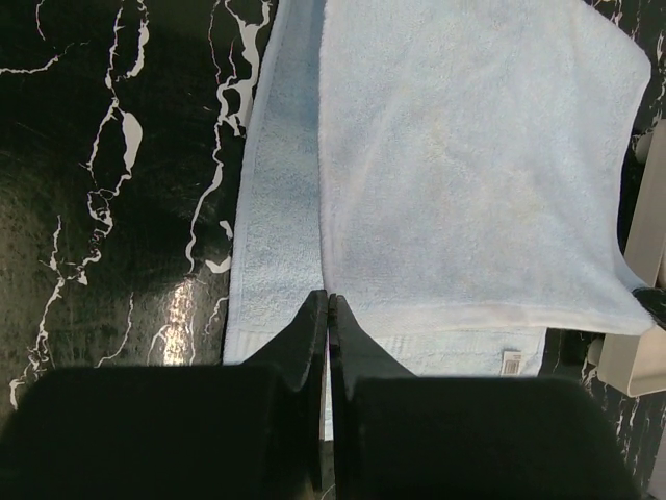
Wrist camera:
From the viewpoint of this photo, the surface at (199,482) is 29 millimetres away.
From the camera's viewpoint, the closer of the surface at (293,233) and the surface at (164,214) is the surface at (164,214).
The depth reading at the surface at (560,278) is 316 millimetres.
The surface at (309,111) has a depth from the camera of 235 millimetres.
